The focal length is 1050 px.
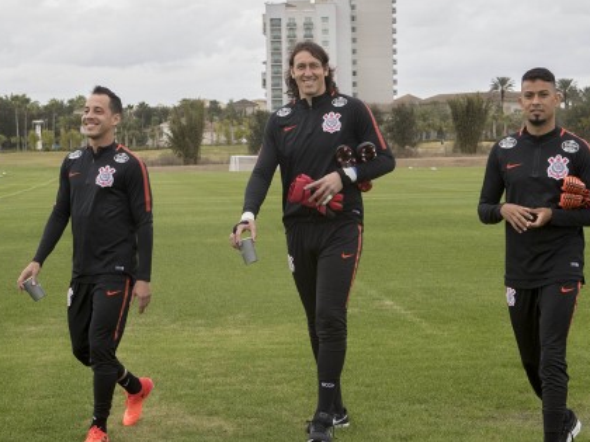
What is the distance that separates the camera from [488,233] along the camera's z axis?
21.1 m

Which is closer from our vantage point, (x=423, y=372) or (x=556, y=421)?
(x=556, y=421)

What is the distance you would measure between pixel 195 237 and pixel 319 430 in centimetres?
1612

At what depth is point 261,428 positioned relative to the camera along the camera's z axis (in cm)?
684

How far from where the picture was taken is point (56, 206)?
691 cm

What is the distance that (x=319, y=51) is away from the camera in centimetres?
678

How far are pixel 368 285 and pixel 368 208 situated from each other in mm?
16169

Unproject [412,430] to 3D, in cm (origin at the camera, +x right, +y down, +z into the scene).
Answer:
(74, 133, 663)

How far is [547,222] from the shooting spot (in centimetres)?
588

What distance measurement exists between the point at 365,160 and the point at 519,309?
1334 millimetres

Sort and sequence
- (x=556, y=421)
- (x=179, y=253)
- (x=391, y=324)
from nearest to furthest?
1. (x=556, y=421)
2. (x=391, y=324)
3. (x=179, y=253)

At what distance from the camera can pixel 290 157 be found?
681 centimetres

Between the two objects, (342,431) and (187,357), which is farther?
(187,357)

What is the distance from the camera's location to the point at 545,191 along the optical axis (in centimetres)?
597

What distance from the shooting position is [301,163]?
674cm

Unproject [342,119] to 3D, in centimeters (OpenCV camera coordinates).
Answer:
(30, -65, 670)

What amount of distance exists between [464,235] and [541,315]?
1536 cm

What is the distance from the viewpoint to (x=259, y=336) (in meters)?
10.5

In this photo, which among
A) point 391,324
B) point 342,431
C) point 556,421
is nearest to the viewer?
point 556,421

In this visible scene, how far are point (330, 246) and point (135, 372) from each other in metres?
2.96

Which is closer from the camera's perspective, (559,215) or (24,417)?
(559,215)

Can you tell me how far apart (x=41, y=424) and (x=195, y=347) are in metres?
2.91

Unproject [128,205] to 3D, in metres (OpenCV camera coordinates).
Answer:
(-1.04, -0.10, 6.62)
